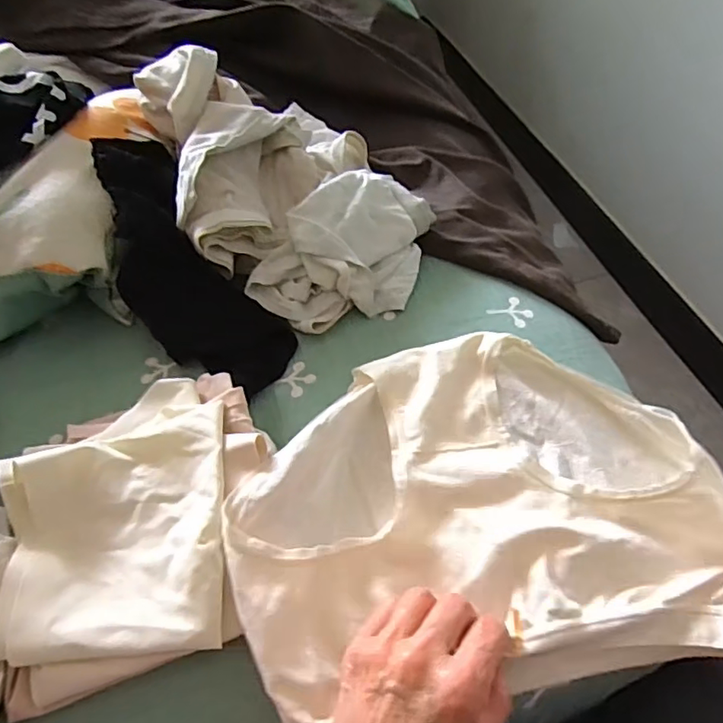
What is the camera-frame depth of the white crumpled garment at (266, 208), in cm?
47.9
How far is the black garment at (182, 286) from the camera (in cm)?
45.3
